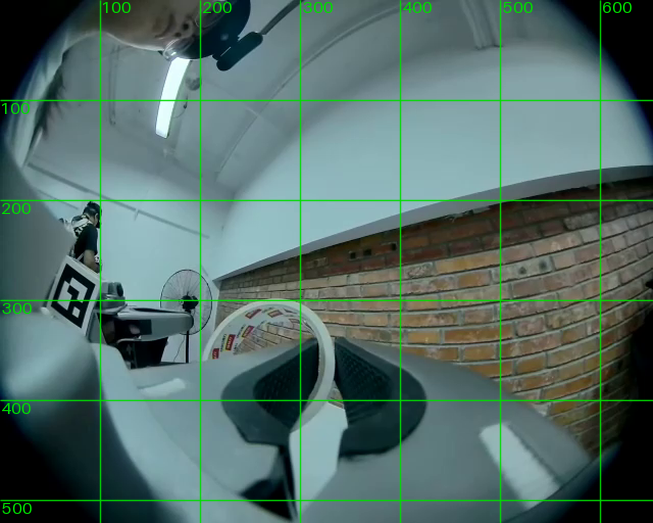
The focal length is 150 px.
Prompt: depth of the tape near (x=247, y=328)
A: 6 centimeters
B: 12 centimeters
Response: B

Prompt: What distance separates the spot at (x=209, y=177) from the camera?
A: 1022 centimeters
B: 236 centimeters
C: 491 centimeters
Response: B

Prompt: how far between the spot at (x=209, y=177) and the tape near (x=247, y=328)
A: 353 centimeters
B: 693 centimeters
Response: A

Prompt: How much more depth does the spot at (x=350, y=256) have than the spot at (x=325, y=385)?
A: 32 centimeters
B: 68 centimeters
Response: B

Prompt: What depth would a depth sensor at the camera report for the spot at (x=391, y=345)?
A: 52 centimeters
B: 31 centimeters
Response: A

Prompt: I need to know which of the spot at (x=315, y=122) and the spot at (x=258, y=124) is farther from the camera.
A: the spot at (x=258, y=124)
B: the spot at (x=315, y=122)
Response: A

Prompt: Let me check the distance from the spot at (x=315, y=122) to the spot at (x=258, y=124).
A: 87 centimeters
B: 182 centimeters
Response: A

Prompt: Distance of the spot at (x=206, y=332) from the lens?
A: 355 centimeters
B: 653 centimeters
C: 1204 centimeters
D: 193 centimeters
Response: D

